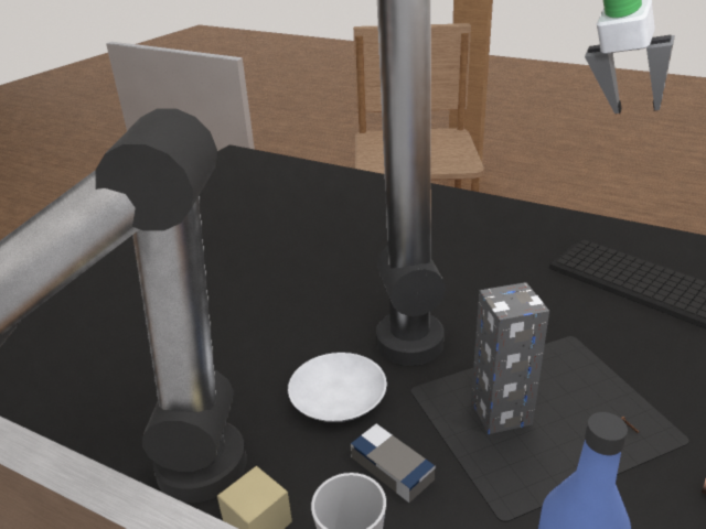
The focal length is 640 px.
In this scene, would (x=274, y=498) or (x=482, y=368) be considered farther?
(x=482, y=368)

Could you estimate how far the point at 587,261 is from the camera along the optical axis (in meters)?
1.224

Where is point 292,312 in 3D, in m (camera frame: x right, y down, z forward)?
(-0.107, 0.086, 1.156)

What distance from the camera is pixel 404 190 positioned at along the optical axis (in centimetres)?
87.6

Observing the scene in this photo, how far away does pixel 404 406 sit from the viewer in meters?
0.945

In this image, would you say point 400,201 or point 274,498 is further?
point 400,201

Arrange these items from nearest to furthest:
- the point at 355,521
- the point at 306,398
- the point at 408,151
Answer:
1. the point at 355,521
2. the point at 408,151
3. the point at 306,398

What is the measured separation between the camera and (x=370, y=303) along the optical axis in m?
1.168

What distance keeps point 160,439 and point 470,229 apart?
827 mm

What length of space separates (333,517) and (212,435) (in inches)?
6.75

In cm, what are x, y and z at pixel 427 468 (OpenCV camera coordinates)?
(9.4, 25.9, 81.0)

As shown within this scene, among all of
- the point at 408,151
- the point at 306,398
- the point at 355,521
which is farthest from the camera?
the point at 306,398

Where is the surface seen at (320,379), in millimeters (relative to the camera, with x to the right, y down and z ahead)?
(-49, 177, 992)

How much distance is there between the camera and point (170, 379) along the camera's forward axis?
0.740 meters

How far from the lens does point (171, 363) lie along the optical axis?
0.726 meters

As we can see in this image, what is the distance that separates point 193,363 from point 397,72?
42.4 centimetres

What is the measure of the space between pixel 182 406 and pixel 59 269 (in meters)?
0.238

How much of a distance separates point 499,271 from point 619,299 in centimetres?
22.6

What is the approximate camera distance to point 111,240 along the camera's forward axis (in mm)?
615

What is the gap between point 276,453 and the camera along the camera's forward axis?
0.882 metres

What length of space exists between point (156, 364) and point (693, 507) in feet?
2.193

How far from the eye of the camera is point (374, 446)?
84.5cm

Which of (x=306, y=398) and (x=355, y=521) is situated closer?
(x=355, y=521)
